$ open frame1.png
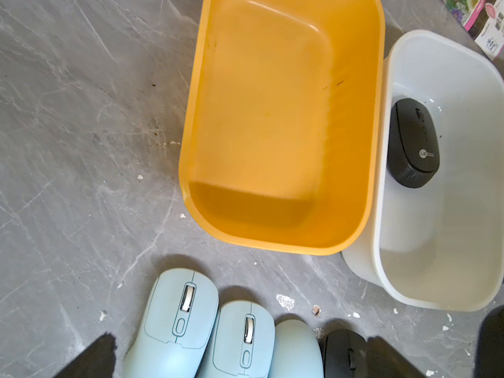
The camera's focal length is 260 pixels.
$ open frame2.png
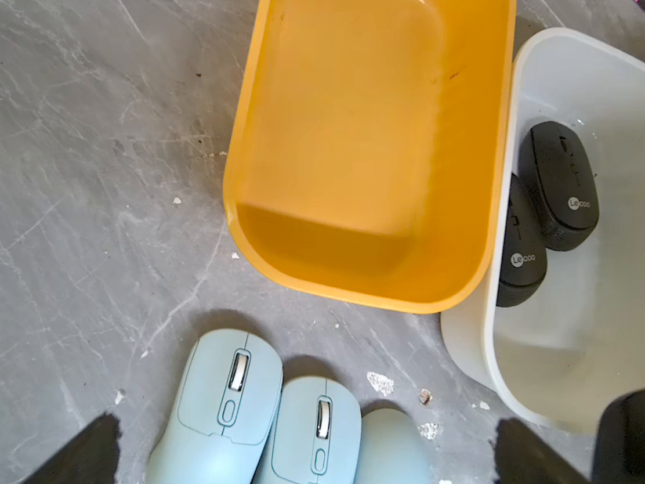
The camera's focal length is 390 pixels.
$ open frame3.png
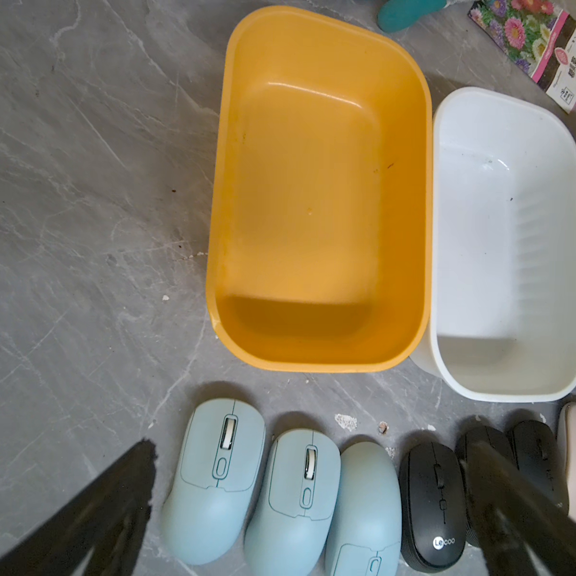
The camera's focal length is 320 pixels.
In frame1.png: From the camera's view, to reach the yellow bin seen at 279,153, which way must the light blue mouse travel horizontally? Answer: Right
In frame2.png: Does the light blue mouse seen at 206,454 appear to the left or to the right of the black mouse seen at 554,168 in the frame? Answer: Left
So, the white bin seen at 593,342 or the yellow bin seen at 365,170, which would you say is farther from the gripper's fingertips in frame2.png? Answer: The white bin
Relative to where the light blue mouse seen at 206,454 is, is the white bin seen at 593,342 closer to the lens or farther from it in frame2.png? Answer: Farther
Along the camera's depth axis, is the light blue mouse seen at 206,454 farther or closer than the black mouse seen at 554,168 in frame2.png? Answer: Closer
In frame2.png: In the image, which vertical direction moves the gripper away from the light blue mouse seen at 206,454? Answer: Up
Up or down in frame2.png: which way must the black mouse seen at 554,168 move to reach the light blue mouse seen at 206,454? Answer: Down
